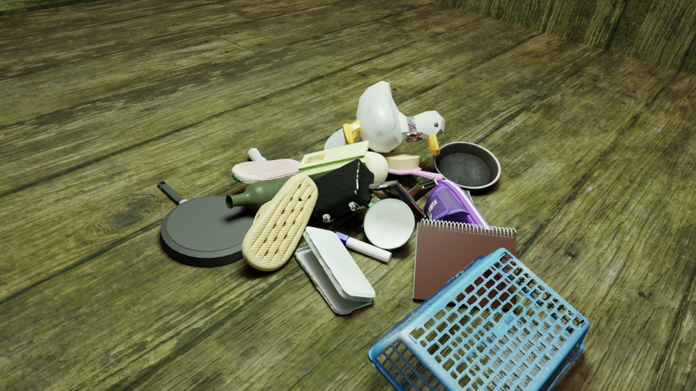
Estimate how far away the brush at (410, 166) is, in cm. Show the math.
Edge pixels: (388, 167), (443, 175)
True size across the line of sight ≈ 14.8 cm
Size in the image = √((443 − 388)² + (175 − 167)²) = 56 px
Focal length ≈ 500 px
Distance = focal length × true size / size in the image = 500 × 14.8 / 56 = 132.1 cm
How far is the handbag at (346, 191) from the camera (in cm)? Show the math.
Edge pixels: (363, 163), (311, 222)
True size across the line of sight ≈ 18.9 cm
Size in the image = √((363 − 311)² + (222 − 163)²) = 79 px
Distance = focal length × true size / size in the image = 500 × 18.9 / 79 = 119.6 cm
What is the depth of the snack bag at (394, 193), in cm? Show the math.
Edge pixels: (369, 187), (425, 217)
True size across the line of sight ≈ 14.9 cm
Size in the image = √((425 − 369)² + (217 − 187)²) = 64 px
Distance = focal length × true size / size in the image = 500 × 14.9 / 64 = 116.4 cm
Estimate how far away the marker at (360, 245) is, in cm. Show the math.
Edge pixels: (336, 235), (391, 256)
True size across the line of sight ≈ 13.2 cm
Size in the image = √((391 − 336)² + (256 − 235)²) = 59 px
Distance = focal length × true size / size in the image = 500 × 13.2 / 59 = 111.9 cm
